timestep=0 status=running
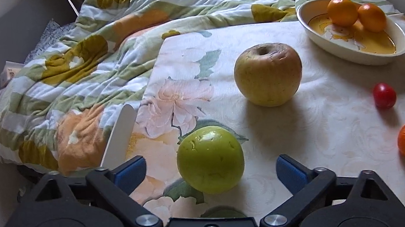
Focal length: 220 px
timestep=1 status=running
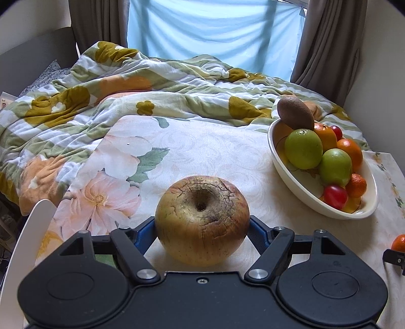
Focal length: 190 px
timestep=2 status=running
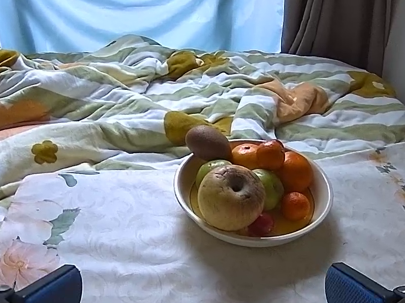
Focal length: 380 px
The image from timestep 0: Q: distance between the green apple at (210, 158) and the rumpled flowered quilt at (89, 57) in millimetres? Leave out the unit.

852

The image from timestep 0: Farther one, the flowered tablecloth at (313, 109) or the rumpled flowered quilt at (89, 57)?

rumpled flowered quilt

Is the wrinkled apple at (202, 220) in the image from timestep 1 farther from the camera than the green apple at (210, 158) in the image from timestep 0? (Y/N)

N

